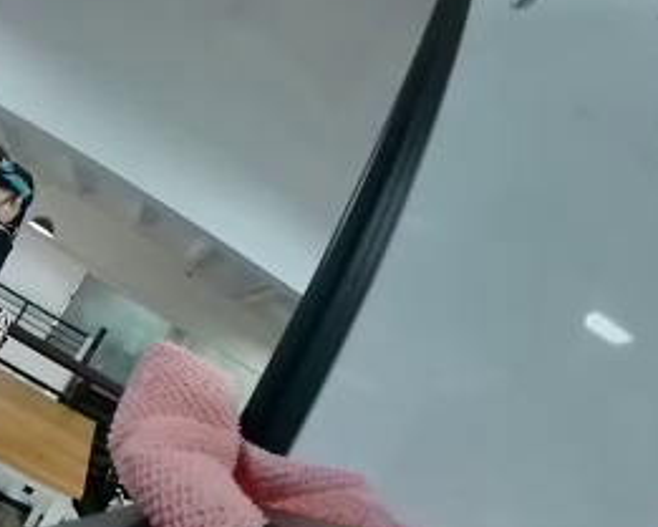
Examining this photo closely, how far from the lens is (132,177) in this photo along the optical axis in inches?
82.62

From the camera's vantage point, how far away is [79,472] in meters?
0.958

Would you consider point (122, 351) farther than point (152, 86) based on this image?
Yes

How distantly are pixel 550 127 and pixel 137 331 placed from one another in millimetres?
7543

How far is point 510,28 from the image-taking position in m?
0.203

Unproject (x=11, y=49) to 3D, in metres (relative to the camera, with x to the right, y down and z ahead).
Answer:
(-1.941, -1.525, 1.817)

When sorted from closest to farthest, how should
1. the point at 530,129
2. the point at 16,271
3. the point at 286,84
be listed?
the point at 530,129 < the point at 286,84 < the point at 16,271

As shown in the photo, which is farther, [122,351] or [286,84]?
[122,351]

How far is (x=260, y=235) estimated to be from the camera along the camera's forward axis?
247.8 cm

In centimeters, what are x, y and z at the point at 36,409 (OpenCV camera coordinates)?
(-121.9, 61.4, 122.4)

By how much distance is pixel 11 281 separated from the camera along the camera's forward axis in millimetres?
5367

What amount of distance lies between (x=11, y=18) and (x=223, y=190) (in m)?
1.960

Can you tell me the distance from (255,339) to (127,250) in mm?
2714

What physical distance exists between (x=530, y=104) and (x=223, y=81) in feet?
9.099

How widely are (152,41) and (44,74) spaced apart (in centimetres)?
78.1

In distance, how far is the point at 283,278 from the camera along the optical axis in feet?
8.207

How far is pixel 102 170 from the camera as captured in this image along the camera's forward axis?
2049 mm

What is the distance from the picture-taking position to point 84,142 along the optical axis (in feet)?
6.492

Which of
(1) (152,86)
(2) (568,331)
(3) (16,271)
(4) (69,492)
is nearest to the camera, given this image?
(2) (568,331)

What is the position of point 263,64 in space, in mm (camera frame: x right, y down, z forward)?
(-418, -1480, 2704)

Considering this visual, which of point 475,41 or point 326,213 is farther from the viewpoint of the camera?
point 326,213

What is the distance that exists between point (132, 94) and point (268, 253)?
1.390 meters

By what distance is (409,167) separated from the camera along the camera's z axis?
0.573 feet
